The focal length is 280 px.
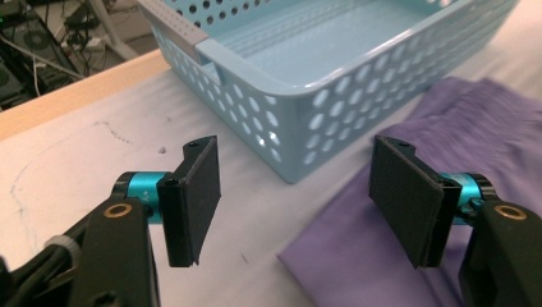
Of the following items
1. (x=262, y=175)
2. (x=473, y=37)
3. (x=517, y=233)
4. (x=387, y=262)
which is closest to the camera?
(x=517, y=233)

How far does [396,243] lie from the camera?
14.9 cm

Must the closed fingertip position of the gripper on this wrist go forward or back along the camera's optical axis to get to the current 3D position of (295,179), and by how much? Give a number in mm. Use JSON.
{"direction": "forward", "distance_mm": 66}

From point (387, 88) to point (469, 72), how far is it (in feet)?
0.440

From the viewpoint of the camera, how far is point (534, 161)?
0.517 ft

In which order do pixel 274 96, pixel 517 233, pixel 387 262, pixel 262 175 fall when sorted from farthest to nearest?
pixel 262 175, pixel 387 262, pixel 274 96, pixel 517 233

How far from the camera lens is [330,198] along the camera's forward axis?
0.577ft

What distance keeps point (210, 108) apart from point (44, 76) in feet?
4.271

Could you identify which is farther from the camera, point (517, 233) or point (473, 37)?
point (473, 37)

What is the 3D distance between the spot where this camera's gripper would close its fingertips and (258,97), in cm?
5.1

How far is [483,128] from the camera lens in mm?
171

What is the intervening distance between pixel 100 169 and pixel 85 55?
1638 mm

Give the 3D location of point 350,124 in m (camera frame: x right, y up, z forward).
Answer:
(0.052, 0.019, 0.180)

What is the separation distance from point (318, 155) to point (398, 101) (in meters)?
0.086

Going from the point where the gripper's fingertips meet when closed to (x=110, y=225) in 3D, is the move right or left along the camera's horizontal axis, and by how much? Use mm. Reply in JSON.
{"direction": "left", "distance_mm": 46}

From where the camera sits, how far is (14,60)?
104.8 cm

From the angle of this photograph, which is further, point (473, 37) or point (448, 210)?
point (473, 37)

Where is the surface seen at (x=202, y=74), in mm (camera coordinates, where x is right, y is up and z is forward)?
(-50, 57, 201)

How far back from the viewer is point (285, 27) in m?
0.317

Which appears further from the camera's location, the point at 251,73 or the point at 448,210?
the point at 251,73

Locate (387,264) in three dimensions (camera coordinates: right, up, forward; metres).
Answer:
(0.061, -0.057, 0.144)

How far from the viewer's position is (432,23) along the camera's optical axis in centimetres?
16.3

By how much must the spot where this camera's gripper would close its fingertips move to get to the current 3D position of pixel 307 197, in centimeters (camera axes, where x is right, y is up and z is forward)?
(1.3, -2.0, 6.3)

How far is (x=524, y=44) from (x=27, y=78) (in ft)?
4.805

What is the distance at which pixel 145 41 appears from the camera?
5.092 feet

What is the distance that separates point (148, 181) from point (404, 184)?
0.079m

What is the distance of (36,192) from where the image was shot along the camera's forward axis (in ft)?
0.608
